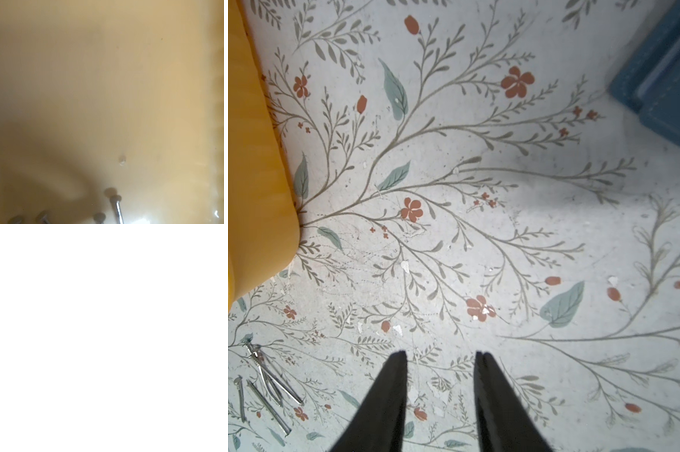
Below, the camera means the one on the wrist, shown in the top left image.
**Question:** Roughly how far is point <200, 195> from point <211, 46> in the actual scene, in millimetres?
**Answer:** ~91 mm.

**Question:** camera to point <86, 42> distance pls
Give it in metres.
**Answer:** ~0.104 m.

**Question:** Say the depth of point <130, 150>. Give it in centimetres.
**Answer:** ~11.2 cm.

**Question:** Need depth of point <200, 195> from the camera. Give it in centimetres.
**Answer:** ~13.0 cm.

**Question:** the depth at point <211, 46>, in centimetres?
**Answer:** ~12.9 cm.

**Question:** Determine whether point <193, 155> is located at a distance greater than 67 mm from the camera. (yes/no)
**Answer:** Yes.

